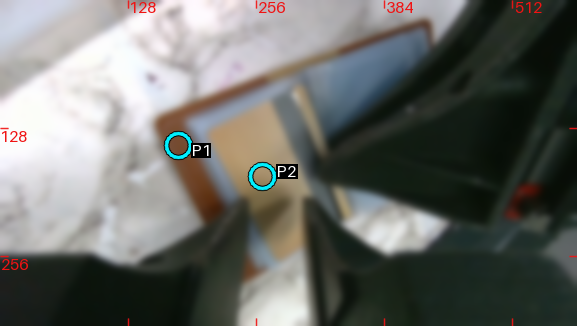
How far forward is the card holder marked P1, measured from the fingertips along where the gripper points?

0.5 inches

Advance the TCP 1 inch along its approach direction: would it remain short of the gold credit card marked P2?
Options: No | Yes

No

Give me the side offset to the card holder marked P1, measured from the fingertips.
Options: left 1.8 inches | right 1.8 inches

left 1.8 inches

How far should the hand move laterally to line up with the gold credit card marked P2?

left 0.3 inches

